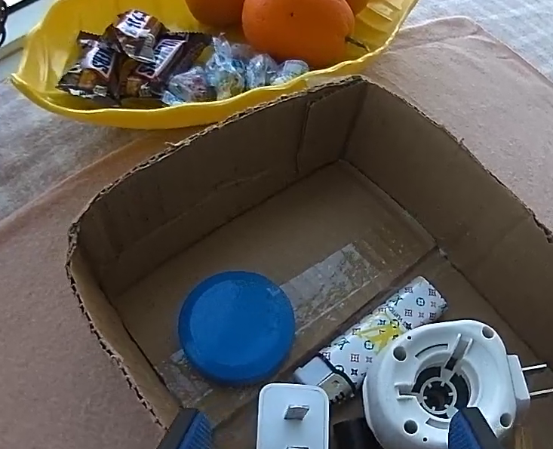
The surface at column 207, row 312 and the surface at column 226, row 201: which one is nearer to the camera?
The surface at column 207, row 312.
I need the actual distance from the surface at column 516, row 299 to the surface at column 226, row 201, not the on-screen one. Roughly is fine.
Around 15 centimetres.
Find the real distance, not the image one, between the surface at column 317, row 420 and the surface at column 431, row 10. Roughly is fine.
Around 41 centimetres.
